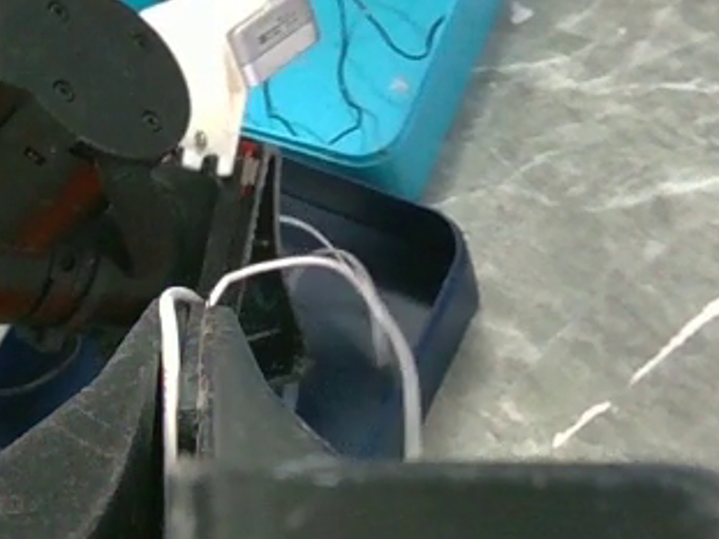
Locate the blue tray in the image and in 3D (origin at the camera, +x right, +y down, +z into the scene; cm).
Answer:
(412, 262), at (2.4, -0.4, 49.8)

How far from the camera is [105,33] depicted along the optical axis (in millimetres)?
257

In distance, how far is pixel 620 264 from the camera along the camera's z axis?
482 mm

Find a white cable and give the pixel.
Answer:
[347, 269]

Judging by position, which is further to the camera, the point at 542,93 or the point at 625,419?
the point at 542,93

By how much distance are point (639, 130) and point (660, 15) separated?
0.069m

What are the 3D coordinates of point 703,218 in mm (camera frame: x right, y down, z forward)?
(156, -24, 483)

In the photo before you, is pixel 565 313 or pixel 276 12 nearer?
pixel 276 12

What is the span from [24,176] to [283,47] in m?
0.140

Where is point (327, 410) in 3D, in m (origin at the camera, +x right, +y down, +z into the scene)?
(-0.017, 0.065, 0.478)

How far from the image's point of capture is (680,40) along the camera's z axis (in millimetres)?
521

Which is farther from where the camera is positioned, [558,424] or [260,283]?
[558,424]

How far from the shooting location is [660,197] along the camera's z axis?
0.491 metres

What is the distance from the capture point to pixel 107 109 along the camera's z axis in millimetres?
248

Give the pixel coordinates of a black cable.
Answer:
[345, 58]

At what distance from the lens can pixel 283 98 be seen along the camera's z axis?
1.810 ft

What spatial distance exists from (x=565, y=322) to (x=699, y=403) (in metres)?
0.065

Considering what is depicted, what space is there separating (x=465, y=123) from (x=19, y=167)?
31.8 cm

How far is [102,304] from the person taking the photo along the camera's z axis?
0.328 meters

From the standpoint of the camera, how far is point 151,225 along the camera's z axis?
31.2cm
